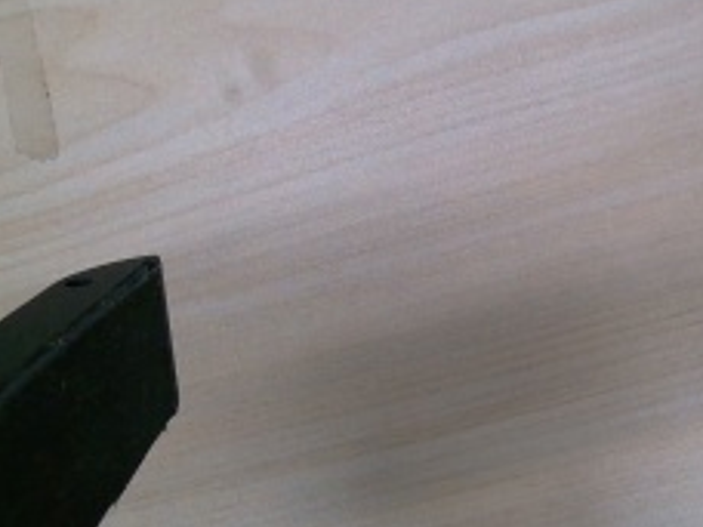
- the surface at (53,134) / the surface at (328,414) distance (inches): 3
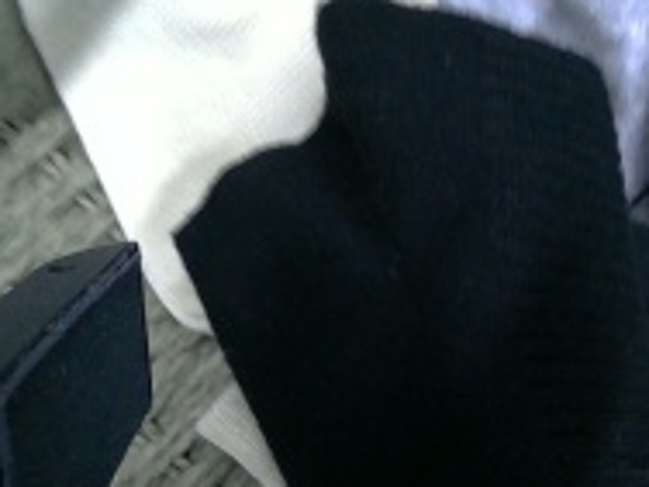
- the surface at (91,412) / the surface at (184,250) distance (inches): 2
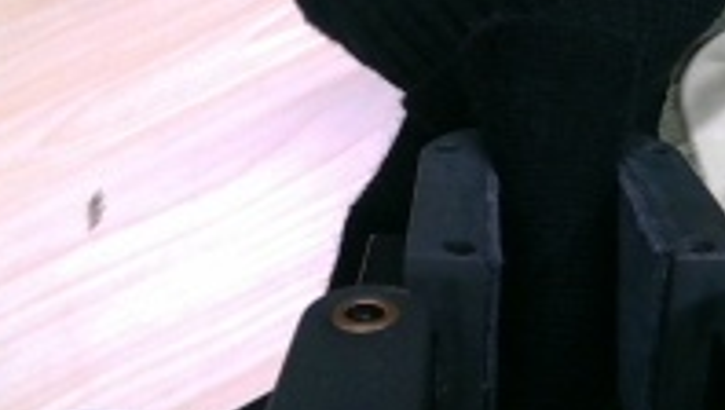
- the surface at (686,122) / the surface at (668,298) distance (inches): 11
